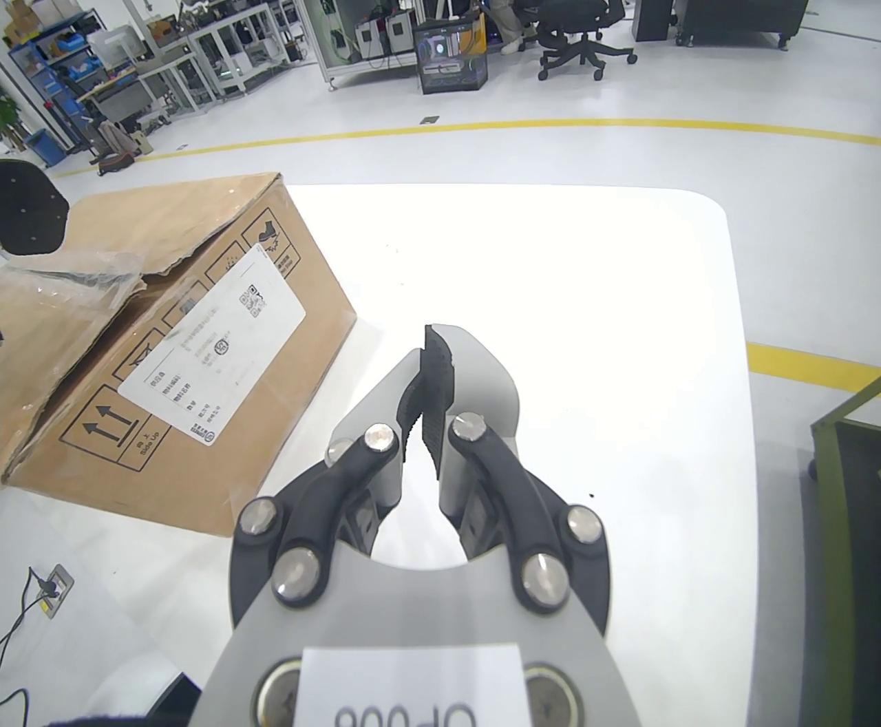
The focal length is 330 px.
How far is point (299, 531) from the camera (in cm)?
6.2
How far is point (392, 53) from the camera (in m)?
2.76
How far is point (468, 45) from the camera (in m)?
2.26
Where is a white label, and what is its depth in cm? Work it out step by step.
Pixel: (210, 359)
Edge pixels: (161, 419), (284, 280)
Apparent span = √((284 − 161)² + (419 − 280)²) = 186 px
Actual span ≈ 12.7 cm
Depth = focal length × actual span / apparent span = 330 × 12.7 / 186 = 22.5 cm
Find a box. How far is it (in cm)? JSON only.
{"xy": [192, 288], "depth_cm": 20.0}
